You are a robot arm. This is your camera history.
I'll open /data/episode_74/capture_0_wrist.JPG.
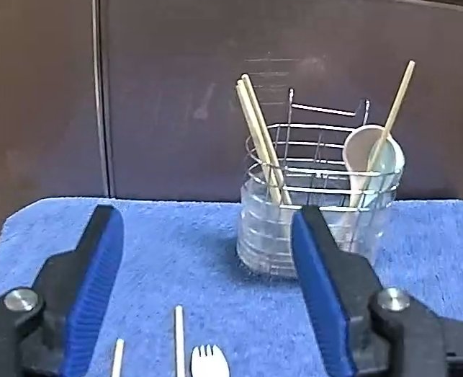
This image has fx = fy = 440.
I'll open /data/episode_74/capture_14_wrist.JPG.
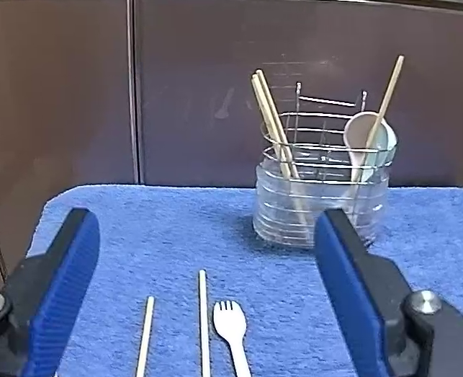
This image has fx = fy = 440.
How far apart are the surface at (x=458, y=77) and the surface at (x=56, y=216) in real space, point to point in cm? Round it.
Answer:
56 centimetres
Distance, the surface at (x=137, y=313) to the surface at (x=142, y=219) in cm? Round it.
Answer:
16 centimetres
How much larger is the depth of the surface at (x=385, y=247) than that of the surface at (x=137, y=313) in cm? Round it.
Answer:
9 centimetres
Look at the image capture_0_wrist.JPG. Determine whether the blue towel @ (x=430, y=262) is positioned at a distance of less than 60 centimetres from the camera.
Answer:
yes
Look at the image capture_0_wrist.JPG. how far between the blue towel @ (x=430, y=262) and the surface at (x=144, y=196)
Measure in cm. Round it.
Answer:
35 centimetres
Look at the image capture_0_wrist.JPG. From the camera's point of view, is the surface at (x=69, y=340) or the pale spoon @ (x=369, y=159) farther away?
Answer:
the pale spoon @ (x=369, y=159)
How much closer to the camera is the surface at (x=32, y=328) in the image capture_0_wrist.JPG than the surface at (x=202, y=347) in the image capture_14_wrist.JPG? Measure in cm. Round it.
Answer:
30 centimetres
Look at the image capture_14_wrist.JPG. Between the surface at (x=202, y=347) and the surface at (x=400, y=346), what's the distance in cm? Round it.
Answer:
32 centimetres
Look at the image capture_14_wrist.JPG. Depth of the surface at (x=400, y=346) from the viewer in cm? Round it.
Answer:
8 centimetres
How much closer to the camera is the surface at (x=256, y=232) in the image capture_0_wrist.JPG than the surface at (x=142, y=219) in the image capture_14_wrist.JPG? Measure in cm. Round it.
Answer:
13 centimetres
